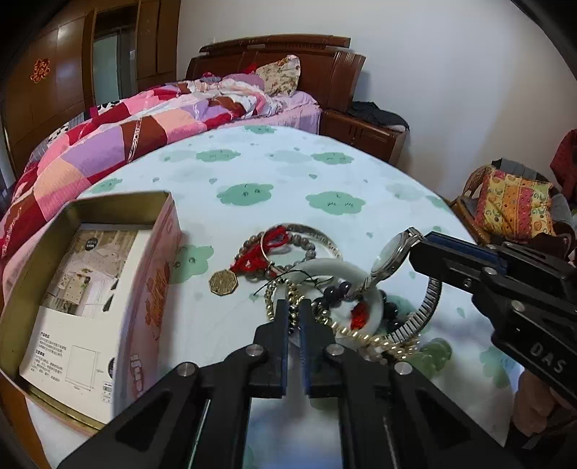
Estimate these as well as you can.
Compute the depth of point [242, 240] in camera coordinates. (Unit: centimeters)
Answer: 20.4
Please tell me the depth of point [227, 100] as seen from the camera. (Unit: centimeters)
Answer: 94.5
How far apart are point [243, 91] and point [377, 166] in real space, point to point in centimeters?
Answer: 110.7
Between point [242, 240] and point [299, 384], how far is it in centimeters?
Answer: 13.4
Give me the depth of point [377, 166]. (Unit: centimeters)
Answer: 33.5
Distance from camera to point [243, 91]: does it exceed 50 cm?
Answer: yes
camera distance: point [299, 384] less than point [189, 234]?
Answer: yes
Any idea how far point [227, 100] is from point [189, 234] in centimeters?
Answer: 109.2
